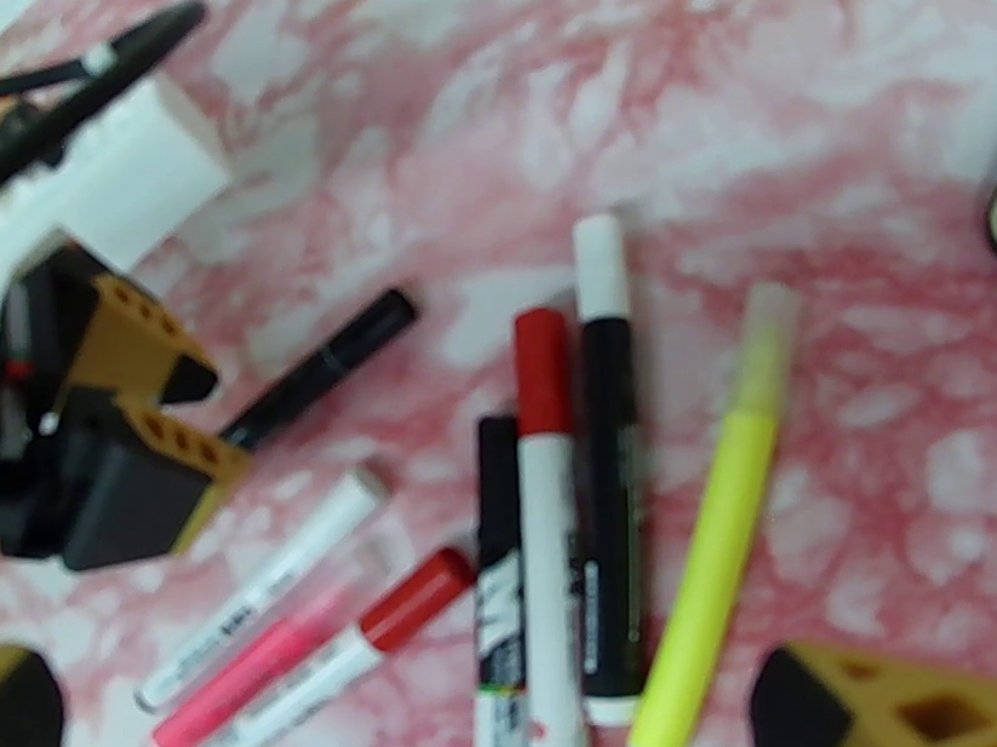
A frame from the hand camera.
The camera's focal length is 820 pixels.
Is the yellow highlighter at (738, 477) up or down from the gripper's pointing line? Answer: down
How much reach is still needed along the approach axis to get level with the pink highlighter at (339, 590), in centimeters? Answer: 13.4
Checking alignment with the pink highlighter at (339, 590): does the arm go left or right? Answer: left
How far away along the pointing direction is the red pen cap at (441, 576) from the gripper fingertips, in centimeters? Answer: 11.1
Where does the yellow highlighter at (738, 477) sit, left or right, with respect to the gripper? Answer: right
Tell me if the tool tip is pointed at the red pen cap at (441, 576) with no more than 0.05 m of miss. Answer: no
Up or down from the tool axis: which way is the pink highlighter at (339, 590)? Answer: down
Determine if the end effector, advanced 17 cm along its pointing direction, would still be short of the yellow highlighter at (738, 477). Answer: no
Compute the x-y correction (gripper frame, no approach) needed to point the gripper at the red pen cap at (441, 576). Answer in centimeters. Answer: 0.8 right, 8.8 down
